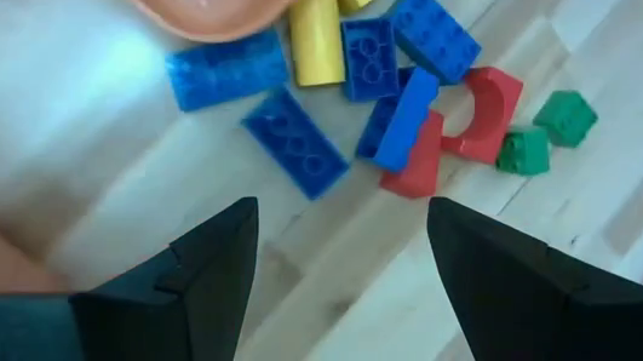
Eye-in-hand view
Suppose the blue block at (x=280, y=125) stays put and the red block at (x=495, y=87) is blown toward it. Would the red block at (x=495, y=87) drift to the right in the photo?
=> No.
Filling the blank in 'the small green block at (x=568, y=118) is to the ___ of the yellow block at (x=315, y=16)', which word makes it false, left or right?
=> Left.
If the red block at (x=495, y=87) were shoved to the left across the picture, would it head toward the edge or the middle?
=> The middle.
To shift a zoomed-in viewing window from the small green block at (x=568, y=118) over to the blue block at (x=280, y=125), would the window move right or left?
=> Left.
